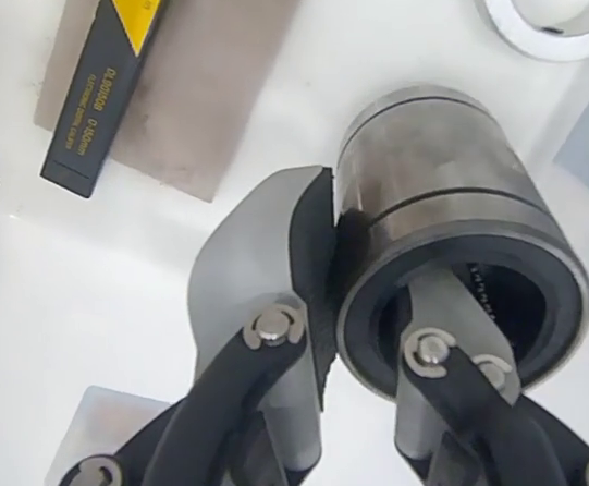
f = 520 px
depth of the steel cylindrical bearing at [464, 218] (mm) ... 104
more distant of the spot at pixel [452, 41] / the spot at pixel [464, 435] ... spot at pixel [452, 41]
the spot at pixel [163, 453] camera depth (mm) ... 79
viewer distance to the spot at pixel [246, 19] (mm) ... 148
